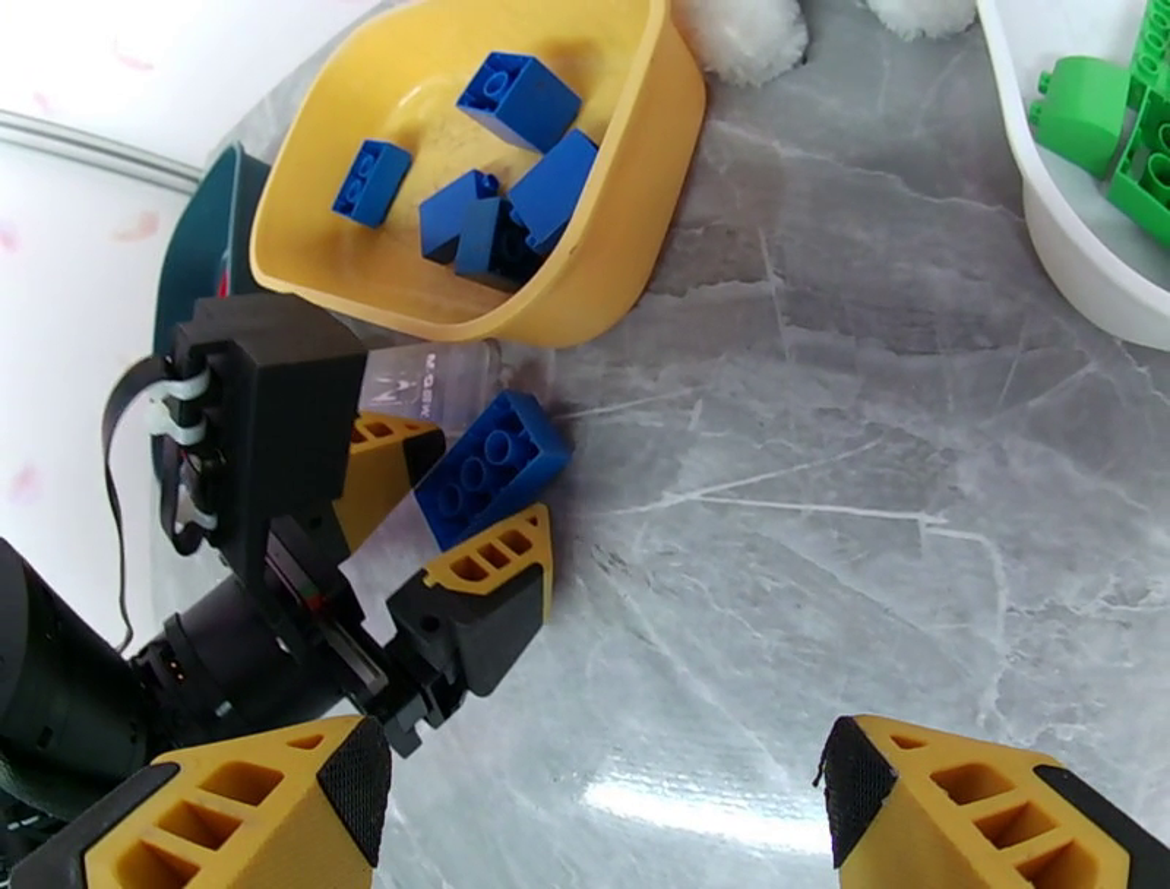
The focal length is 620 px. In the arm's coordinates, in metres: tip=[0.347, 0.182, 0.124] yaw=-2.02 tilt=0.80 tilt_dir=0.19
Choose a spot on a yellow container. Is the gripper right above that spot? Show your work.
Yellow container: pixel (392, 85)
Spot straight below the gripper: (795, 640)
Offset right in the picture ≈ -0.201 m
Offset up in the picture ≈ 0.297 m
Picture right, in the arm's axes = (cos(yaw), sin(yaw)) = (cos(-2.02), sin(-2.02)) = (-0.434, -0.901)
Picture up, in the arm's axes = (-sin(yaw), cos(yaw)) = (0.901, -0.434)
Move = offset right * picture right + offset up * picture up = -0.201 * (-0.434, -0.901) + 0.297 * (0.901, -0.434) = (0.355, 0.052) m
New position = tip + move = (0.347, 0.182) + (0.355, 0.052) = (0.702, 0.234) m
Distance to move = sqrt(0.355^2 + 0.052^2) = 0.359 m
Lined up (within 0.02 m)? 0.359 >= 0.02, so no
